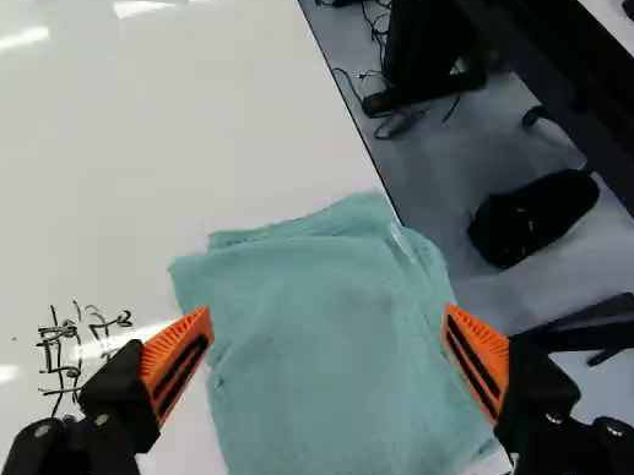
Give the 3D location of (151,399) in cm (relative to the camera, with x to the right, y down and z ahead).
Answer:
(-6.3, 6.2, 11.0)

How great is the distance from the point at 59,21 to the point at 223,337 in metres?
0.510

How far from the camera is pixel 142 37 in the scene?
0.390 meters

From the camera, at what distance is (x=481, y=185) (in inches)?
46.49

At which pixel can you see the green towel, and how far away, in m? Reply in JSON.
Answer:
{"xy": [325, 396], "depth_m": 0.206}

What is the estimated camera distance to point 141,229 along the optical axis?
28.3 cm

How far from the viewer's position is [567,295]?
3.317 ft

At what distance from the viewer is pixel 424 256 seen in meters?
0.241

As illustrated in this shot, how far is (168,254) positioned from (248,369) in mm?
132

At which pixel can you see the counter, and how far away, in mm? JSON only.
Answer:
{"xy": [153, 102], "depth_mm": 345}

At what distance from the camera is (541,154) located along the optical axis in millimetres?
1226

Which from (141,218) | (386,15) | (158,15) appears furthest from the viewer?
(386,15)

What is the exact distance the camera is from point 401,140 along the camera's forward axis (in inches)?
50.23

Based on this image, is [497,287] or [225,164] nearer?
[225,164]

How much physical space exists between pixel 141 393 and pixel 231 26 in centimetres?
44.2

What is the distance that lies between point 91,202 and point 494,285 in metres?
1.152

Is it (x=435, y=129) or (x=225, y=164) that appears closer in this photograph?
(x=225, y=164)

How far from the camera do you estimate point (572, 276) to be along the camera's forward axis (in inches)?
40.82

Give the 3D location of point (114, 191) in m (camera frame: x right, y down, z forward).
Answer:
(-0.203, -0.046, 0.300)
